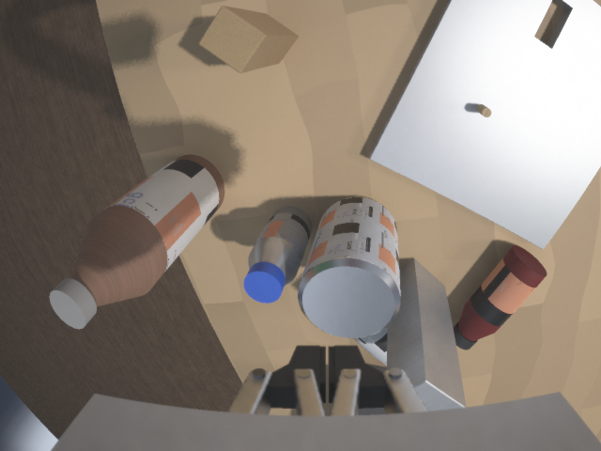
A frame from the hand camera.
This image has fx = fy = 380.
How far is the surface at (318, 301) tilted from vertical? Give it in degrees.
90 deg
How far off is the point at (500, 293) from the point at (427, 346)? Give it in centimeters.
11.0 centimetres
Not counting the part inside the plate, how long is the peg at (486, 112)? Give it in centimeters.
1.8 centimetres
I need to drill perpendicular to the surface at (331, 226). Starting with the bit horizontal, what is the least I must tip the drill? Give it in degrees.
0 deg
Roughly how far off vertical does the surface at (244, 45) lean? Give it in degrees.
90 deg
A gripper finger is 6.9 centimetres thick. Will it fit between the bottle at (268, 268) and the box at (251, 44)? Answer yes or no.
Yes
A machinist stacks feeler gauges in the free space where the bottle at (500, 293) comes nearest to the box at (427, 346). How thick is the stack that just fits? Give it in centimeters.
2.4 centimetres
